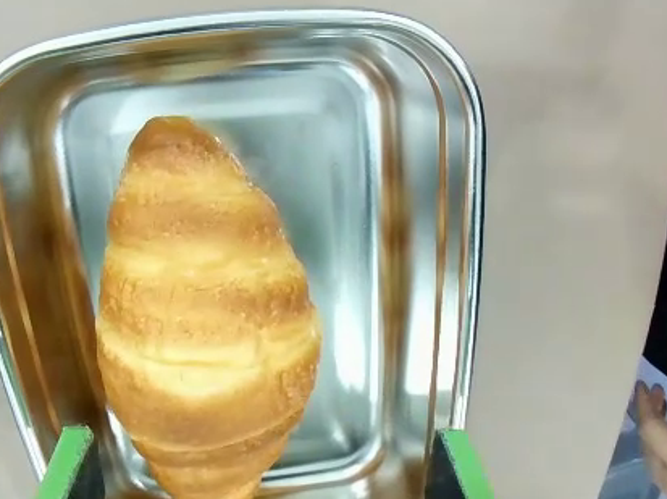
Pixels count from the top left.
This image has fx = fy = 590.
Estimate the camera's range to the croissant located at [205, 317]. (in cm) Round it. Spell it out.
fifteen centimetres
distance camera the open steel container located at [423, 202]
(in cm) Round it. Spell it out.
seventeen centimetres
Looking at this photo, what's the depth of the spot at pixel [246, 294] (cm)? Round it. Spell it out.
fifteen centimetres
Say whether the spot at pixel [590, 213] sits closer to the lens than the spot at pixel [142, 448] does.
no
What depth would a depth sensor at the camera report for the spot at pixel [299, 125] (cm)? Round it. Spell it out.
eighteen centimetres
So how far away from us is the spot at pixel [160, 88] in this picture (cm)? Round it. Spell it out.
seventeen centimetres
